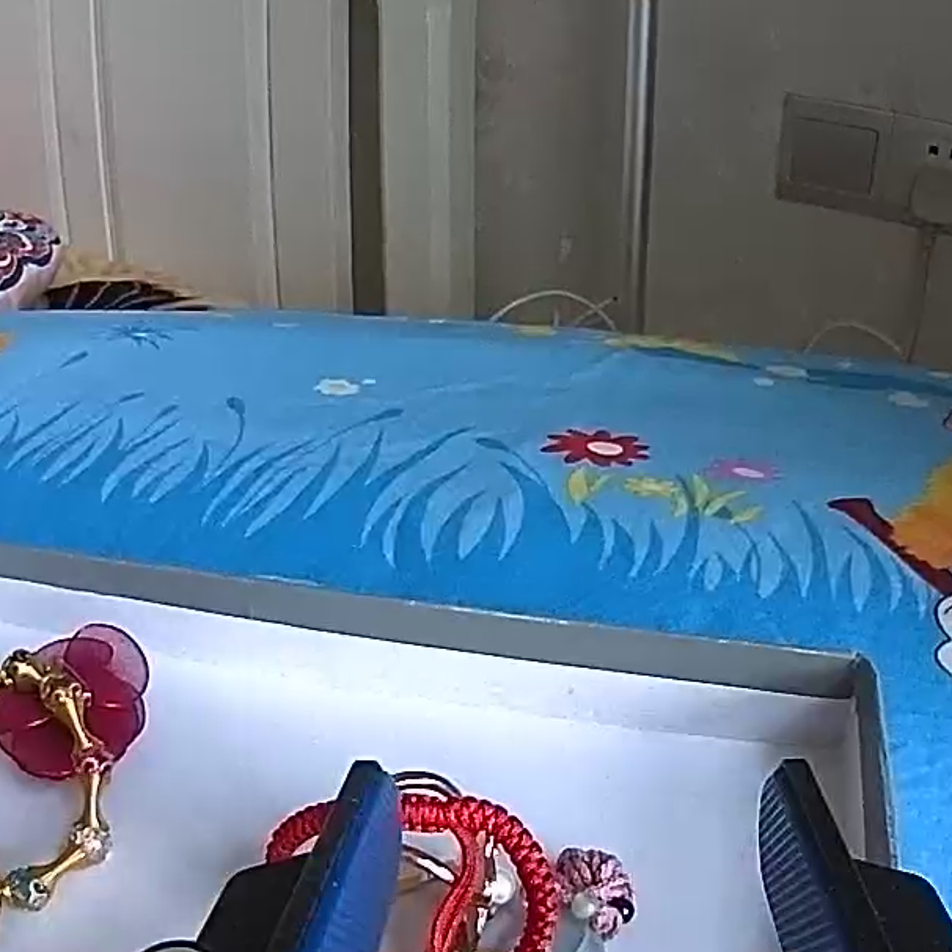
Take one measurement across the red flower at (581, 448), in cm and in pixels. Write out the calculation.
Actual size ~ 4.3 cm
Edges: (542, 448), (648, 448)
Size in the image = 648 - 542 = 106 px
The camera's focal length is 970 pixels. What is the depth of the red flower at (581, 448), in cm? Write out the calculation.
Depth = focal length * actual size / size in the image = 970 * 4.3 / 106 = 39.3 cm
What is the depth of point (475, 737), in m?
0.242
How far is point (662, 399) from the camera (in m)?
0.427
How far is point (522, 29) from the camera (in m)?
0.731
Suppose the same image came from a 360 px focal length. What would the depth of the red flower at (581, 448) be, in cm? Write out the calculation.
Depth = focal length * actual size / size in the image = 360 * 4.3 / 106 = 14.6 cm
